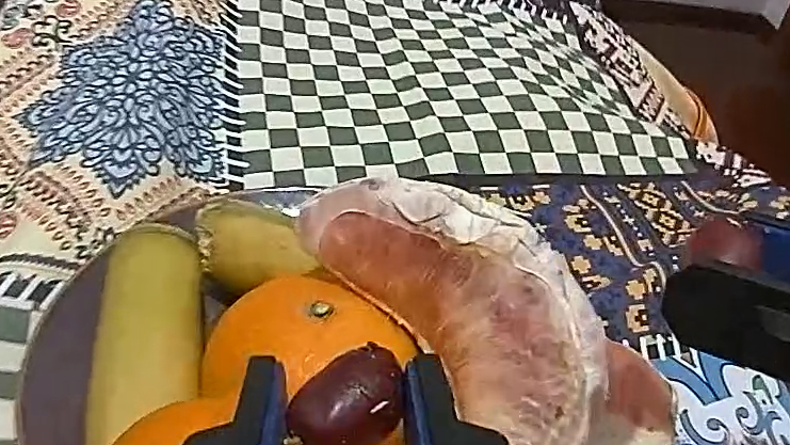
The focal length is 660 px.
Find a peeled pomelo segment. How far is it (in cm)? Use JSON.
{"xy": [486, 323], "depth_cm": 16.8}
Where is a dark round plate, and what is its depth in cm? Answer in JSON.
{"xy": [51, 387], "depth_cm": 19.6}
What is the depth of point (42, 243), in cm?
24.1
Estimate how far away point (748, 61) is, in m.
1.79
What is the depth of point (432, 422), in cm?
9.6
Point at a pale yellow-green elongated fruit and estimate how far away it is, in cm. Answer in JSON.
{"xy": [146, 332], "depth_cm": 19.4}
